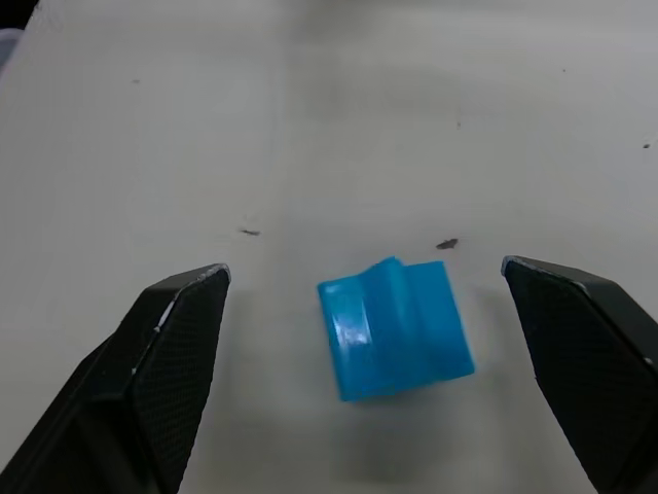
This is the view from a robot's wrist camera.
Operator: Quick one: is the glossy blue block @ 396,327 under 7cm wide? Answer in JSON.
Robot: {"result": true}
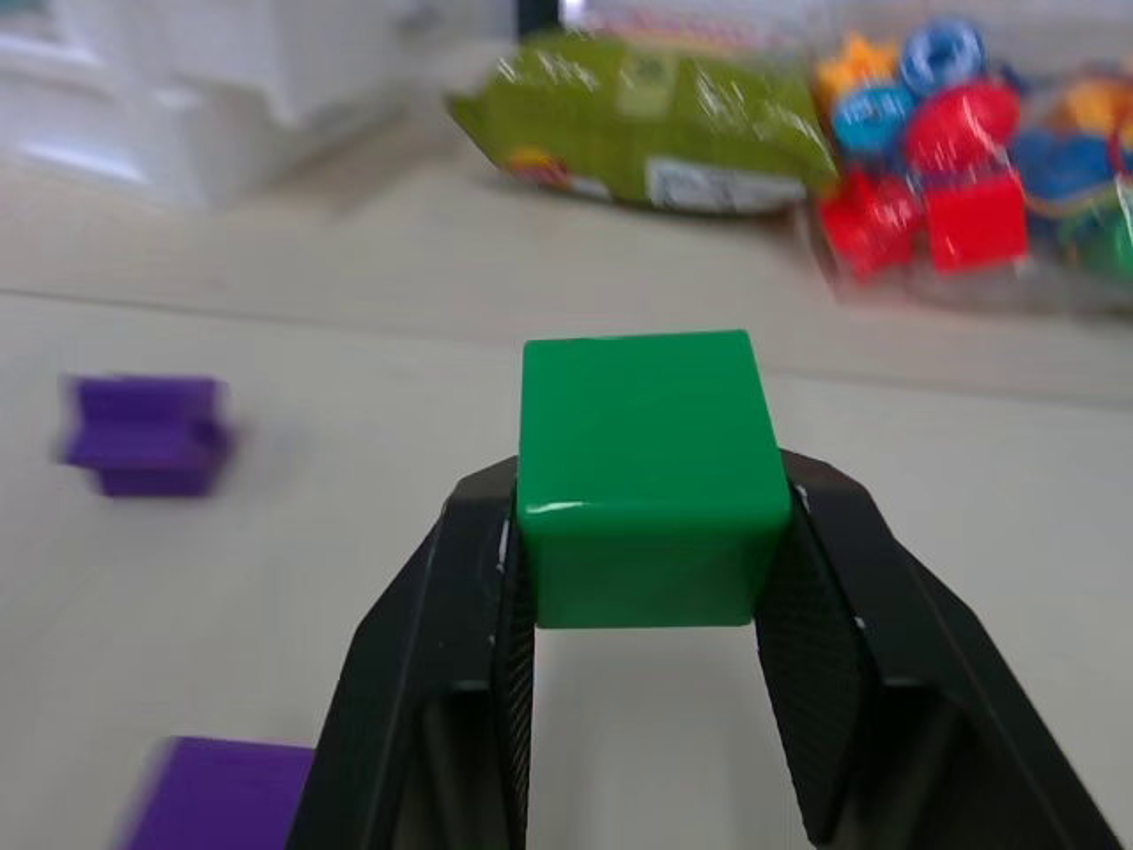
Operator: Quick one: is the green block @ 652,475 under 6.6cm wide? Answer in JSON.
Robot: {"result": true}
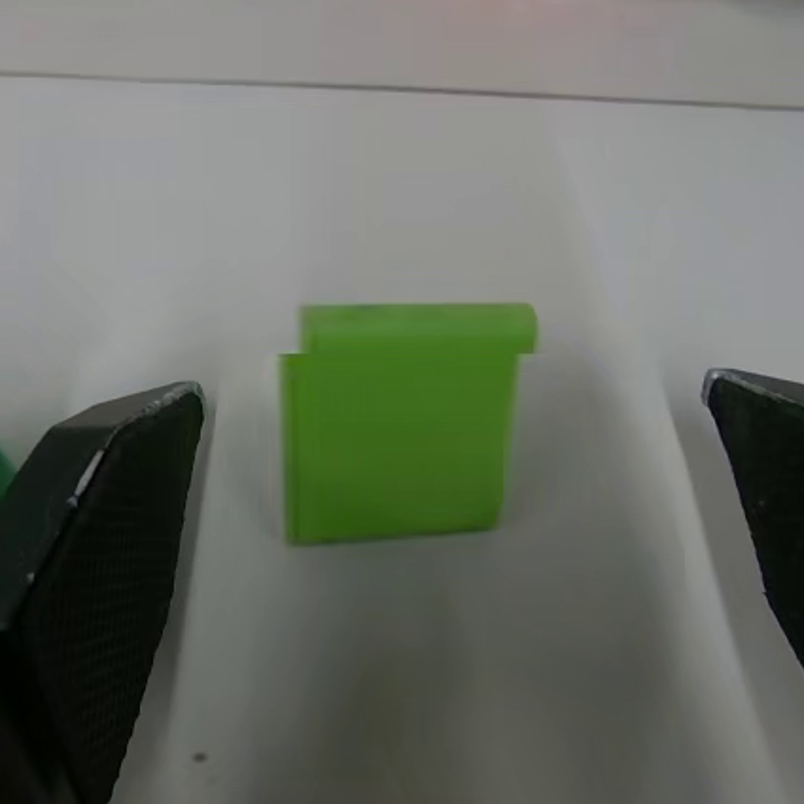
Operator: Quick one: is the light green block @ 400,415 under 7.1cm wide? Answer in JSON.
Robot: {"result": true}
